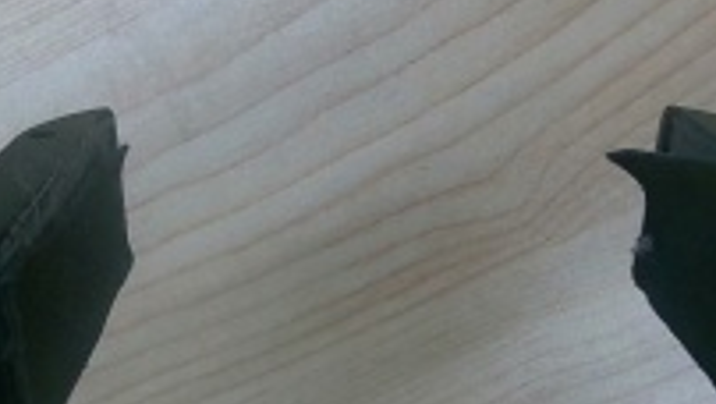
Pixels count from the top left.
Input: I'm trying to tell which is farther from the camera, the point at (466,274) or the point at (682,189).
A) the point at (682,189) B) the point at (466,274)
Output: B
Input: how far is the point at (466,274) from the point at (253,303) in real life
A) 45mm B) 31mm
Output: A
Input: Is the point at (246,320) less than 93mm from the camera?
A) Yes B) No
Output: B
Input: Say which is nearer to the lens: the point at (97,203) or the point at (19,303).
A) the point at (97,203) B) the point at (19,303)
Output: B
